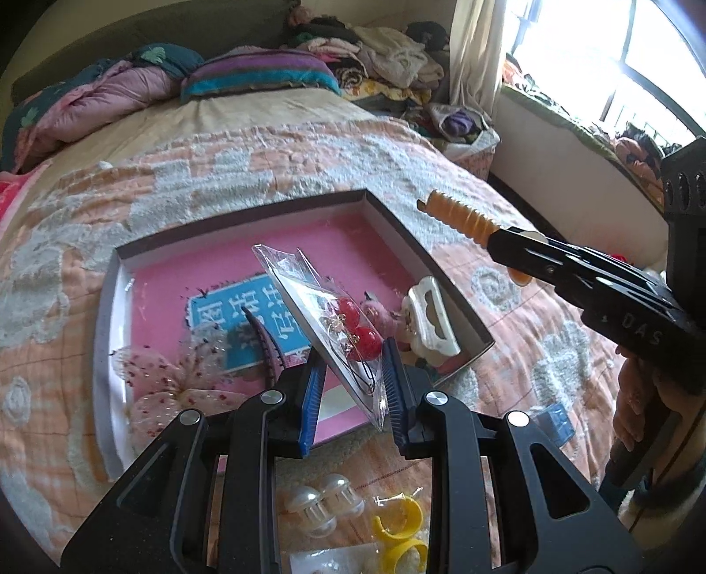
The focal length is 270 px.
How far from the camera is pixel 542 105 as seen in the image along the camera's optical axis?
1.01m

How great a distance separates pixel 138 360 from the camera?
14.3 centimetres

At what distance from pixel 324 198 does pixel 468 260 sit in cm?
18.7

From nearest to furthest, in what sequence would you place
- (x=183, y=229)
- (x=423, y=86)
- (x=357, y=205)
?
(x=183, y=229) → (x=357, y=205) → (x=423, y=86)

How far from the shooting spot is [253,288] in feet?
0.78

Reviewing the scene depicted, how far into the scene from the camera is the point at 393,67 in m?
1.17

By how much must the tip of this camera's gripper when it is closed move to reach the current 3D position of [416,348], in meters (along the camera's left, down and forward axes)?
(-0.050, 0.018, 0.074)

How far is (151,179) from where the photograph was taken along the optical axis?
33.8cm

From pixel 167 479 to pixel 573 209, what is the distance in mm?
1728

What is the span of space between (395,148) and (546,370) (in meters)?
0.48

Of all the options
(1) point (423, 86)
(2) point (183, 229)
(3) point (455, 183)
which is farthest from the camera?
(1) point (423, 86)

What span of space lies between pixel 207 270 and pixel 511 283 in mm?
347

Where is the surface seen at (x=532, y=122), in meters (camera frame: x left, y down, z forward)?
(-1.041, -0.923, 1.115)

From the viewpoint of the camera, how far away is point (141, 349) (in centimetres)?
14.9

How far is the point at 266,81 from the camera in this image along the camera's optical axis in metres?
0.76

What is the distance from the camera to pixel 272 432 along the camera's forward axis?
6.7cm

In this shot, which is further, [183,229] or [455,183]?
[455,183]

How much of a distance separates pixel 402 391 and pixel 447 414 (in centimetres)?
1.8

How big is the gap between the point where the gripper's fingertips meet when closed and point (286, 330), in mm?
101

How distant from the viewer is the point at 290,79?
0.79 metres

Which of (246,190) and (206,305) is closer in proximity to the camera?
(206,305)

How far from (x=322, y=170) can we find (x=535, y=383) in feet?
1.34

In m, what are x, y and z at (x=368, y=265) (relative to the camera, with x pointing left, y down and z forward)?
(-0.016, -0.016, 0.277)

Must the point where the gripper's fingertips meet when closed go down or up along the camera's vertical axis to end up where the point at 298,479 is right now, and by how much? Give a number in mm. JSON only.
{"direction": "down", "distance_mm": 99}

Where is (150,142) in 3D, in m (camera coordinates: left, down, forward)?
(0.484, -0.333, 0.451)

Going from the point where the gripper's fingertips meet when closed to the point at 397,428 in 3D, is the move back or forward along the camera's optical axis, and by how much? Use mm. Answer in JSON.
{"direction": "back", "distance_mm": 58}
